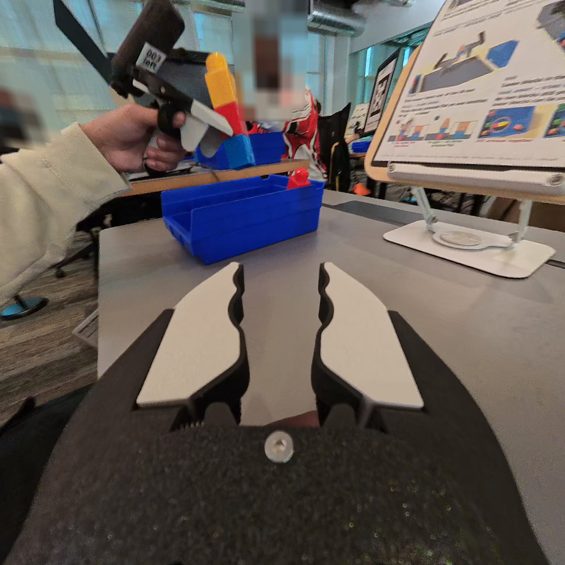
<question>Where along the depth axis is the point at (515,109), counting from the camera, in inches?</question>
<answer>about 11.5 inches</answer>
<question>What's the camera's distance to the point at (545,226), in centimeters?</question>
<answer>about 116.8 centimeters</answer>
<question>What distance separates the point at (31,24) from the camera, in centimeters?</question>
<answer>about 310.5 centimeters</answer>
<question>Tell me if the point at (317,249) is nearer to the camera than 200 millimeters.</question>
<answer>no</answer>
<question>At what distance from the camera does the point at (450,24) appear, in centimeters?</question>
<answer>about 36.3 centimeters</answer>
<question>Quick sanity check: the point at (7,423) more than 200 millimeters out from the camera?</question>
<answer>yes</answer>
